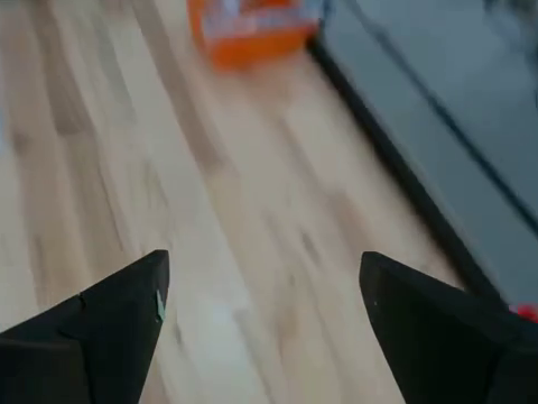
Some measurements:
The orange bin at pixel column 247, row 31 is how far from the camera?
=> approx. 45.3 centimetres
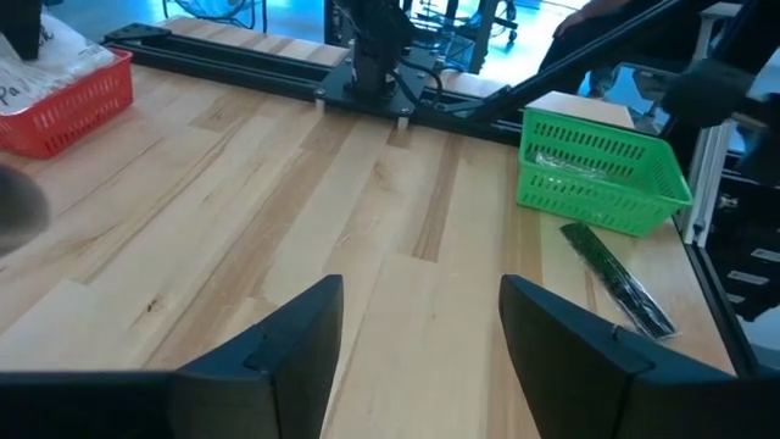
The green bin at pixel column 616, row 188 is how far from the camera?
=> approx. 35.6 centimetres
